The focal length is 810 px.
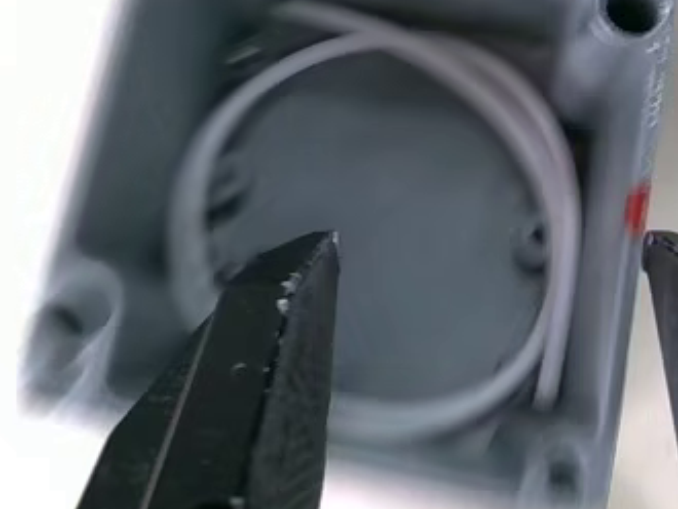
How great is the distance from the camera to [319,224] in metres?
0.124

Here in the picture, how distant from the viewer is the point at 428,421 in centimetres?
10.8

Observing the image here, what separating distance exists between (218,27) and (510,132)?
0.047 meters

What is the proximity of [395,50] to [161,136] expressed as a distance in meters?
0.038

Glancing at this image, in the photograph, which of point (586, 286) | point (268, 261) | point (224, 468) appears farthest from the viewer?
point (586, 286)

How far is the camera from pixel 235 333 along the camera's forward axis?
0.073 m

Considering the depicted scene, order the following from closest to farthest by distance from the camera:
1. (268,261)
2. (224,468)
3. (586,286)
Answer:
(224,468), (268,261), (586,286)

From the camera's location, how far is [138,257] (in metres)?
0.108

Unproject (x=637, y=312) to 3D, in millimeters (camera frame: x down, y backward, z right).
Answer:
(10, -136, 51)

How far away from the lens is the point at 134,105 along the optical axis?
0.104 meters

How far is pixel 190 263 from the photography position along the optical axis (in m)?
0.115

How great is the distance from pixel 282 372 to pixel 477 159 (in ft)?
0.210

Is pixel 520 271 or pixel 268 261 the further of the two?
pixel 520 271

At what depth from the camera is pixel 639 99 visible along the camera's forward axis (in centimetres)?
9.8

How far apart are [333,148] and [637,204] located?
0.048 m

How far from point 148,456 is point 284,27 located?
82 millimetres

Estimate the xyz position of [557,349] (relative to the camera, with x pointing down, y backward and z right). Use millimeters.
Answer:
(13, -110, 30)

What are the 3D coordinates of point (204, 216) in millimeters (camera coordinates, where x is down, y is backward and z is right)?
(-6, -119, -19)

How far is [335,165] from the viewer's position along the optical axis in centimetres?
12.5

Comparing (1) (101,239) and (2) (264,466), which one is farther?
(1) (101,239)

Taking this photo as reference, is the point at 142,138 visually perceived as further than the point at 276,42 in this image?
No

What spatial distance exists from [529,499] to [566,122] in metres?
0.058

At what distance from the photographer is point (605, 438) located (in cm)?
9.2
